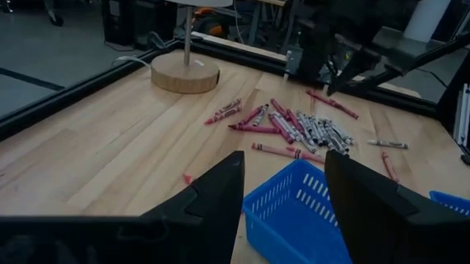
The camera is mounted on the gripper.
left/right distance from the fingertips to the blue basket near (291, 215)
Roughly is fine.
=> Right 22 millimeters.
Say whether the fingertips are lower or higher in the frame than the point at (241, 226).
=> Higher.
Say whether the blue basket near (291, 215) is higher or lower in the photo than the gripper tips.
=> Lower.
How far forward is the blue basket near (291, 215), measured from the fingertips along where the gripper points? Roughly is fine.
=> Approx. 167 millimeters.
